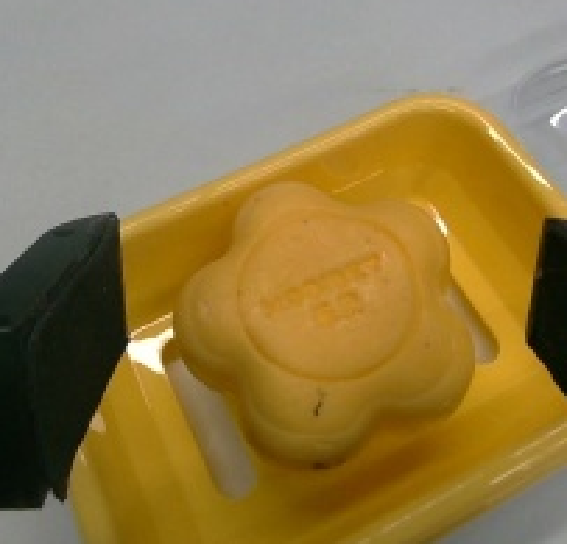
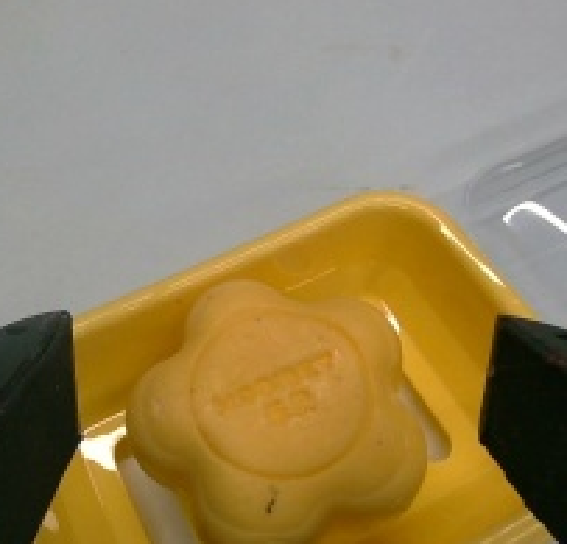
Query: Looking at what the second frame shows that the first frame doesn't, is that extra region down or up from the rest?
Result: up
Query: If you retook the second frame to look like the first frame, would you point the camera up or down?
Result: down
